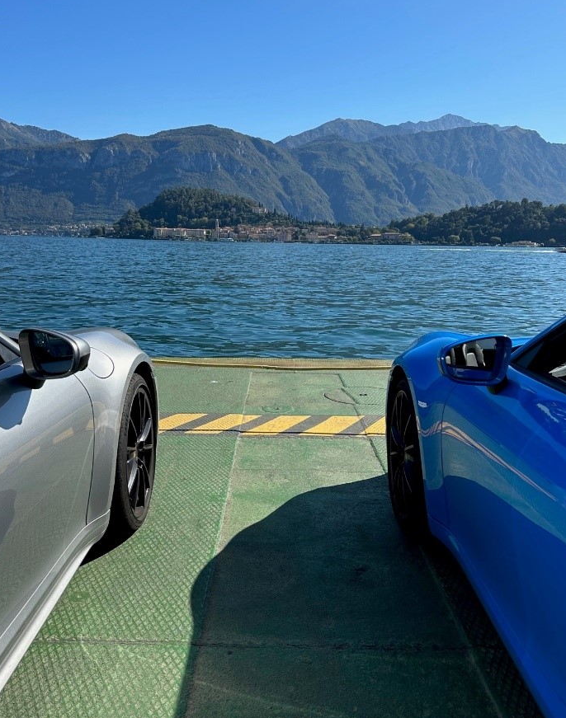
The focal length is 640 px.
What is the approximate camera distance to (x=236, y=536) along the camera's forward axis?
3.05 m

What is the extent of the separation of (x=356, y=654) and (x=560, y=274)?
5553 cm

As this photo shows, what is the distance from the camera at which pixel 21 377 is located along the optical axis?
1874 millimetres

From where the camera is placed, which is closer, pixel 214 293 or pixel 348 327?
pixel 348 327

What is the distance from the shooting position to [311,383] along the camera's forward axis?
6.31 metres

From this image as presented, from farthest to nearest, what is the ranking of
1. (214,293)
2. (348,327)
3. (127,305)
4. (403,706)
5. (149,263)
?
(149,263)
(214,293)
(127,305)
(348,327)
(403,706)

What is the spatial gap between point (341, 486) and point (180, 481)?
93 centimetres

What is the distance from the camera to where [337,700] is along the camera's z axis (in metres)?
1.98

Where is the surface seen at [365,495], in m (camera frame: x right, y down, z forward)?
(0.46, 0.76, 3.59)

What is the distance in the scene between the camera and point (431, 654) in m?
2.21

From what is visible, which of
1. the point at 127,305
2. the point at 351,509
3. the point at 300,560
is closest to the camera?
the point at 300,560

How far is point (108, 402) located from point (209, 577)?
0.84 metres

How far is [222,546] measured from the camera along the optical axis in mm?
2941

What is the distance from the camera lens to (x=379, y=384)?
6.34 m

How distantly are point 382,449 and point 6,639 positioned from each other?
3.00 meters

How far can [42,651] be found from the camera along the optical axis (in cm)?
218

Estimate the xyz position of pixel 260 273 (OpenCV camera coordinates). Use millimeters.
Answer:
(-1507, -5698, 42269)

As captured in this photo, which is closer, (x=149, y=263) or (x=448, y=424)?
(x=448, y=424)

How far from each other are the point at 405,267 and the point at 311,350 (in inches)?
1699

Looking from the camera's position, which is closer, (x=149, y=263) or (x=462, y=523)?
(x=462, y=523)

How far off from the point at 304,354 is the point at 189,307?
354 inches

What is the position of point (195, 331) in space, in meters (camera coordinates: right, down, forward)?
(-2.15, -0.67, 15.63)

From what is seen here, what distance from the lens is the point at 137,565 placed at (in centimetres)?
277
